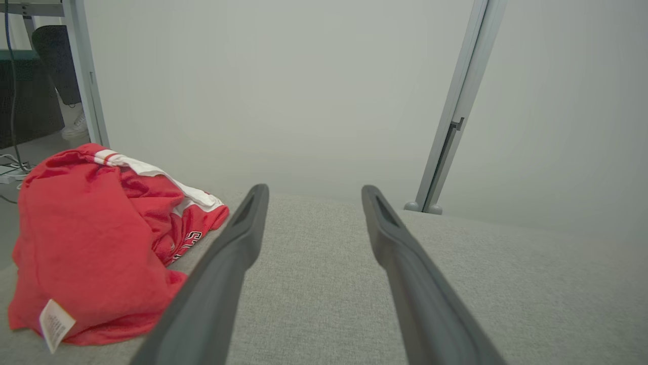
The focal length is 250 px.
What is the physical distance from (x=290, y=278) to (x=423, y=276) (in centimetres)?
23.3

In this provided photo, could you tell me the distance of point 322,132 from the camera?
68.6cm

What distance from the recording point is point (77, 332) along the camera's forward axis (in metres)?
0.19

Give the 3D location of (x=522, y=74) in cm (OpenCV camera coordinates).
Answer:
(48.2, -25.1, 57.6)

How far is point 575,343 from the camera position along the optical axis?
0.23 meters

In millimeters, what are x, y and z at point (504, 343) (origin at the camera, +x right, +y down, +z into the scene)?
(172, 155, 226)

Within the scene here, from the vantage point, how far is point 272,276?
0.900 feet

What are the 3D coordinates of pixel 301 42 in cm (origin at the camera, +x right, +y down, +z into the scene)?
(-5.1, -33.2, 60.0)

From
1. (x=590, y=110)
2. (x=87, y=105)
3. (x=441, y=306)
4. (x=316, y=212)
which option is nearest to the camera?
(x=441, y=306)

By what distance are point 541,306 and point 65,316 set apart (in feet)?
1.48

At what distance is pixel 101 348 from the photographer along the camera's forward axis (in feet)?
0.63

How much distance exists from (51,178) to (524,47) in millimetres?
853

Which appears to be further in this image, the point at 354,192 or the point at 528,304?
the point at 354,192

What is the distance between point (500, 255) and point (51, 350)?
1.609 ft

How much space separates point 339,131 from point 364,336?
0.53 metres

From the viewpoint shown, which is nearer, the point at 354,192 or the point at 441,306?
the point at 441,306

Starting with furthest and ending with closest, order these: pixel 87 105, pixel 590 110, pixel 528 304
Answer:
pixel 87 105 > pixel 590 110 > pixel 528 304

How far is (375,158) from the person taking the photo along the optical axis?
2.299ft

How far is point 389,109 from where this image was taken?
2.113 feet

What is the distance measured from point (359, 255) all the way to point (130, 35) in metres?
0.79

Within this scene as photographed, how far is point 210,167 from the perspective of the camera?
0.77 meters

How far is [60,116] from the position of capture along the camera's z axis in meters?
1.33

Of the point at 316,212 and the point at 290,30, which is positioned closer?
the point at 316,212
